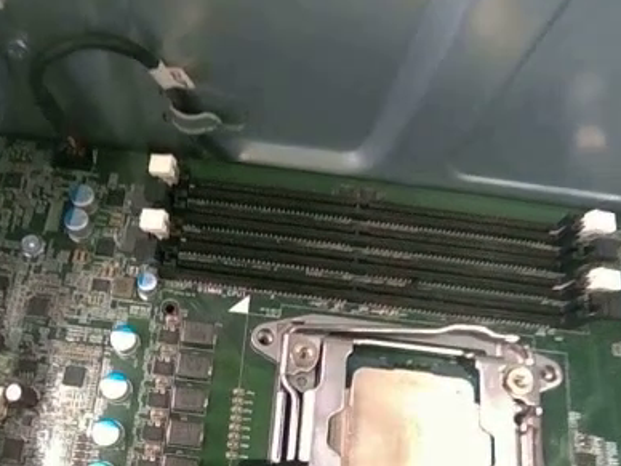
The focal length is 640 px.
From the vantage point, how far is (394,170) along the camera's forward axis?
233 mm

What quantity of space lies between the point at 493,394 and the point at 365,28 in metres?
0.118

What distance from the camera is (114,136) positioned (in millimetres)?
219

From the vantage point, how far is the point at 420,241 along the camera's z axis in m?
0.226

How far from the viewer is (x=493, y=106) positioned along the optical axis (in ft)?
0.636

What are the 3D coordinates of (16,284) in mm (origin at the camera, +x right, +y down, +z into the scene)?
(-97, 17, 200)

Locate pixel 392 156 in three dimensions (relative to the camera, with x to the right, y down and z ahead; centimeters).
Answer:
(2.8, -2.6, 22.5)

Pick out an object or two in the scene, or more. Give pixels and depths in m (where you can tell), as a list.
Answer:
- thin wire locking lever [292, 401]
- silver cpu cover [328, 417]: 0.194 m

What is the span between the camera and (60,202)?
21.3 cm

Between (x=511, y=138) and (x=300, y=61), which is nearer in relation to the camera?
(x=300, y=61)

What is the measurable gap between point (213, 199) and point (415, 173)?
0.073 meters

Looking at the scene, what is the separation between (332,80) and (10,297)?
4.87 inches

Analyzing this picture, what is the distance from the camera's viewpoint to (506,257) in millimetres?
228

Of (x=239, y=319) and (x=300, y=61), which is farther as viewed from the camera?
(x=239, y=319)

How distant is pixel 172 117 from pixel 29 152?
0.056 metres

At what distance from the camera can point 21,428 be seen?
18.4 cm

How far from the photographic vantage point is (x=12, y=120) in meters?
0.210

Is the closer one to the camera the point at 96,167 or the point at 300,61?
the point at 300,61
